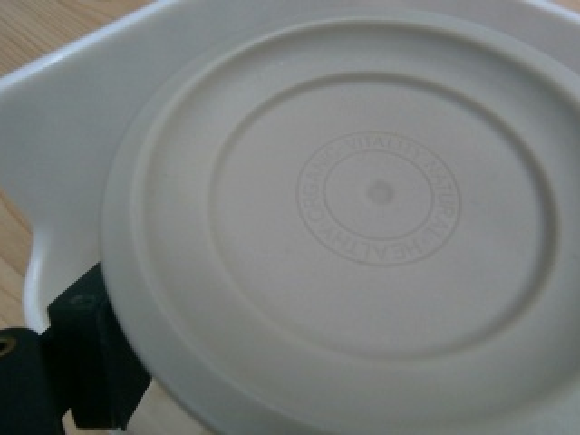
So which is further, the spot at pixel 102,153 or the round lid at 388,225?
the spot at pixel 102,153
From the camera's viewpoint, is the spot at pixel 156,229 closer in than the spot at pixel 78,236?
yep
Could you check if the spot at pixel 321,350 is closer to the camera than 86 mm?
yep
